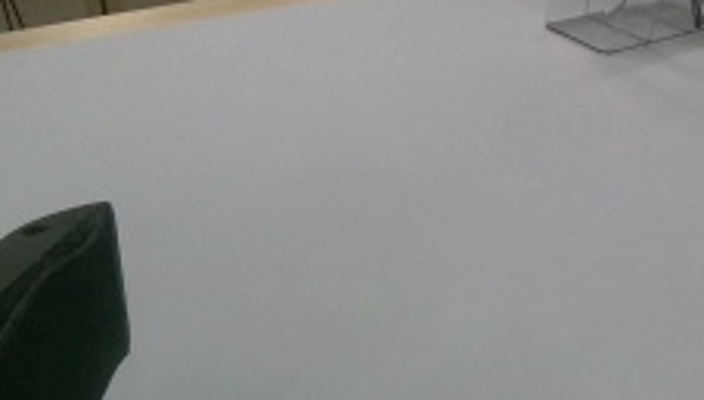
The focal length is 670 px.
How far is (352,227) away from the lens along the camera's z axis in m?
0.270

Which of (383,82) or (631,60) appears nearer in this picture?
(383,82)

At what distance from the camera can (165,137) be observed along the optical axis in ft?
1.059

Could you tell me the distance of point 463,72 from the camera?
39.3 cm

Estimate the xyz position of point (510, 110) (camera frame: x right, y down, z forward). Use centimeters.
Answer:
(8.5, -4.8, 35.6)

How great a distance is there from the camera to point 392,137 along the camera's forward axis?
32.8cm

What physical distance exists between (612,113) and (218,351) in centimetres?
24.9

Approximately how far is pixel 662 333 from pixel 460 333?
69 mm

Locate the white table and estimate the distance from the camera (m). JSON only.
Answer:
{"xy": [336, 168], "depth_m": 0.305}

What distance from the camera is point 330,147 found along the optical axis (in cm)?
32.0

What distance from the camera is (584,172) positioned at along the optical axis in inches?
12.13

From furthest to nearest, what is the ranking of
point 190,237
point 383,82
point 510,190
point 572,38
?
point 572,38 > point 383,82 > point 510,190 > point 190,237

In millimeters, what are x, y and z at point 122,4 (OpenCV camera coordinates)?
(-508, -435, 1489)

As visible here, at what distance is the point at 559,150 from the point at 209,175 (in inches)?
6.54

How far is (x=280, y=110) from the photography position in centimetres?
34.9

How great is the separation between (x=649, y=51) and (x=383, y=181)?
0.236m

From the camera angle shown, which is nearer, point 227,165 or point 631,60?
point 227,165

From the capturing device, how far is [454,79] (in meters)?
0.385
